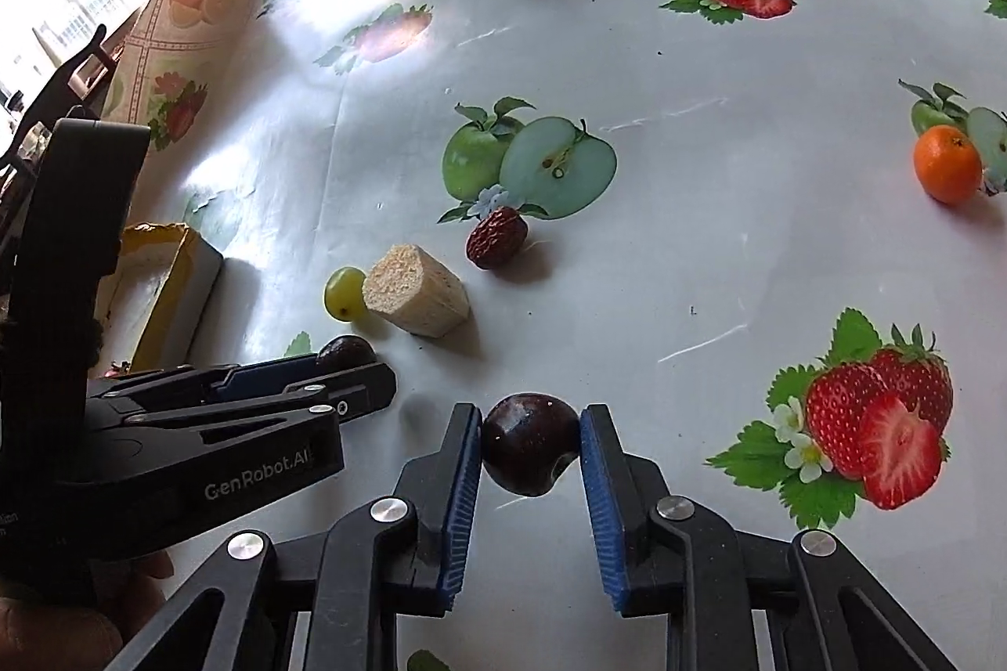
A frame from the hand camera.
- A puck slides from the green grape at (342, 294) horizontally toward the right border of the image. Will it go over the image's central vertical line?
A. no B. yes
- B. yes
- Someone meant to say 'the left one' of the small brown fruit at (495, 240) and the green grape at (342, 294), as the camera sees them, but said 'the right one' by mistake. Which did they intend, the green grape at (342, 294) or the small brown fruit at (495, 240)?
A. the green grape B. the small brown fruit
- A. the green grape
